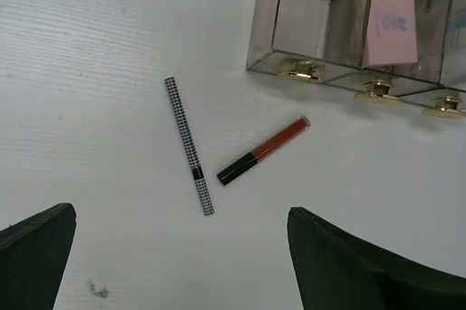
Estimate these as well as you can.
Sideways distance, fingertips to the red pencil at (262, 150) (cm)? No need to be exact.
7 centimetres right

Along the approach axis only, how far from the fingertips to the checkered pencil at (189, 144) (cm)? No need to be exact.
14 centimetres

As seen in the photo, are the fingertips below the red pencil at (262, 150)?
yes

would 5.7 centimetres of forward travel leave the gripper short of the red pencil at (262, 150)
yes

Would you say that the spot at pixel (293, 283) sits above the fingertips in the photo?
no

